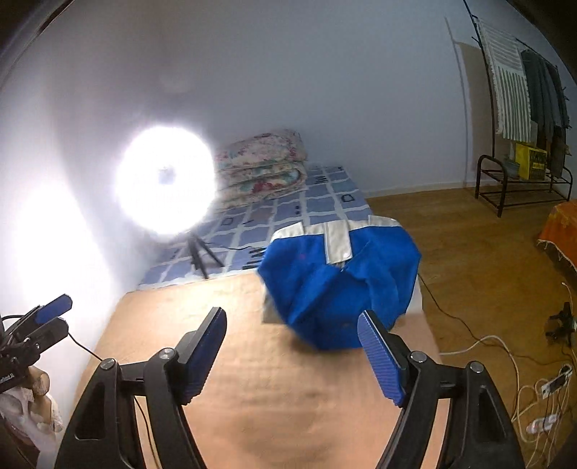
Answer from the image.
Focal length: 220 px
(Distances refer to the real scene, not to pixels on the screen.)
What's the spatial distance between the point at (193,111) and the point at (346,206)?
123.7 cm

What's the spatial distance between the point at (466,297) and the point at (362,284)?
67.5 cm

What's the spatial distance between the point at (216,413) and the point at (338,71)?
170.8 cm

